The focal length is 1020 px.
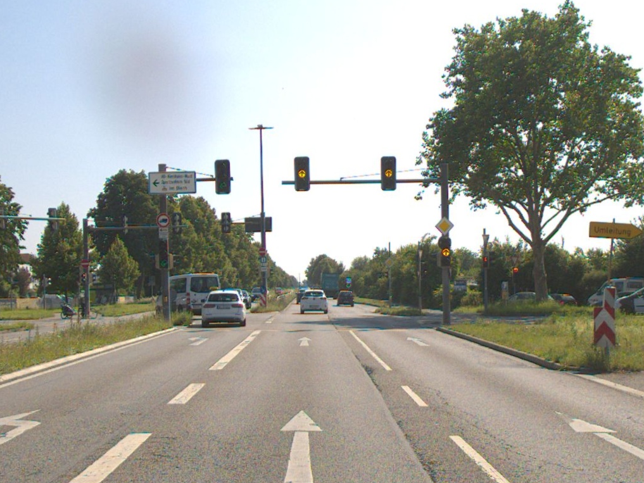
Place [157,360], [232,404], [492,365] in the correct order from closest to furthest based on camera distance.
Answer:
[232,404] < [492,365] < [157,360]

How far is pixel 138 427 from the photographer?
11.7 meters

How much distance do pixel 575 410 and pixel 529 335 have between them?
1546cm

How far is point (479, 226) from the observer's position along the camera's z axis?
43.5 metres

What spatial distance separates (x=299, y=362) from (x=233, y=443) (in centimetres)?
1140

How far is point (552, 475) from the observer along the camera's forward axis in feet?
28.5

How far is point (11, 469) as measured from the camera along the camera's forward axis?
9.01 meters

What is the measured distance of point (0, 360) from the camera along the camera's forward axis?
1939 centimetres

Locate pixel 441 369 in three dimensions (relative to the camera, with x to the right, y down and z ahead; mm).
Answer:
(2378, 2418, 20219)

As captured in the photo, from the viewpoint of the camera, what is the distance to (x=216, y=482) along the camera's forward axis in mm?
8382

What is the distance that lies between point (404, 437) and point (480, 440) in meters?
0.86

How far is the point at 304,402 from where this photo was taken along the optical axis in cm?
1429

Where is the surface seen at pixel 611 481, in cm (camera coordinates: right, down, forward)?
(240, 190, 840)

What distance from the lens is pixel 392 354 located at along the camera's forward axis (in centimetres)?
2416

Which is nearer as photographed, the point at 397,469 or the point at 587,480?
the point at 587,480

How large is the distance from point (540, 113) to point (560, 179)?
439cm

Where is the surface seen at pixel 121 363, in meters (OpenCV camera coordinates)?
(-4.22, 2.47, 21.55)

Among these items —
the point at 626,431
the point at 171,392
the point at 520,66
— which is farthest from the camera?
the point at 520,66

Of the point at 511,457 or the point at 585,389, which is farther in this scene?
the point at 585,389

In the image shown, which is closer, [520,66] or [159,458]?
[159,458]

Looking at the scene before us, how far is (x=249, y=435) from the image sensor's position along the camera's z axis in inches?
437

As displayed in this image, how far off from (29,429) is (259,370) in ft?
28.3

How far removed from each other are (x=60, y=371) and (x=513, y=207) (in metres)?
42.3
